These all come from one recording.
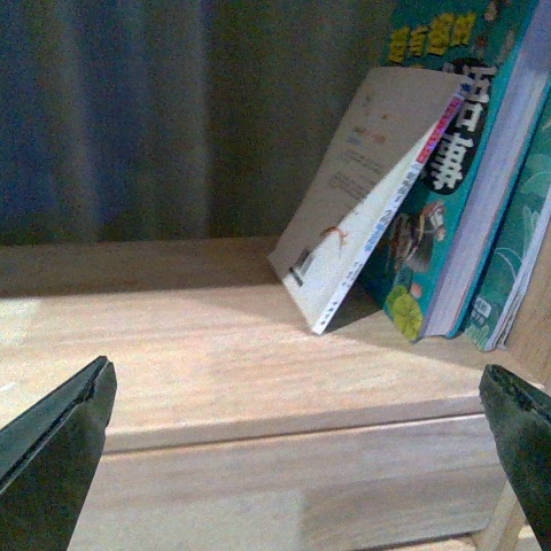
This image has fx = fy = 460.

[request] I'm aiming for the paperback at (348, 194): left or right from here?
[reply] Right
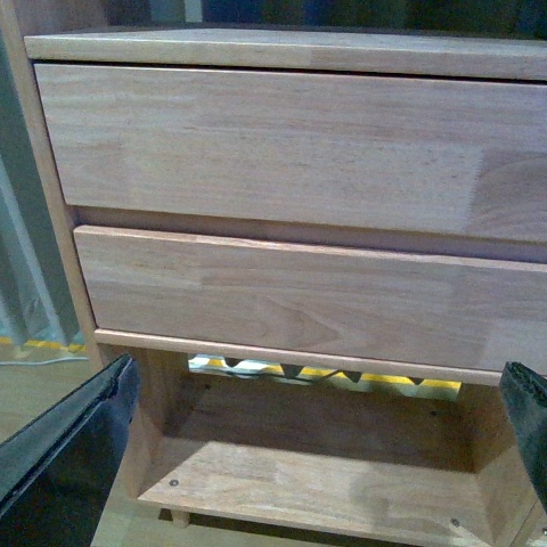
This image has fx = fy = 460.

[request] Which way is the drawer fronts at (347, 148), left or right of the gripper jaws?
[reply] Right
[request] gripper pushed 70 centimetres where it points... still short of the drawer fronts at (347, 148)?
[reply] No
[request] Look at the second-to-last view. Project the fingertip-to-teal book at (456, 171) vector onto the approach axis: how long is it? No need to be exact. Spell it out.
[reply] Twenty-three centimetres
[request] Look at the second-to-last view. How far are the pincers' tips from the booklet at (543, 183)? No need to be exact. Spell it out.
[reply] Twenty-seven centimetres
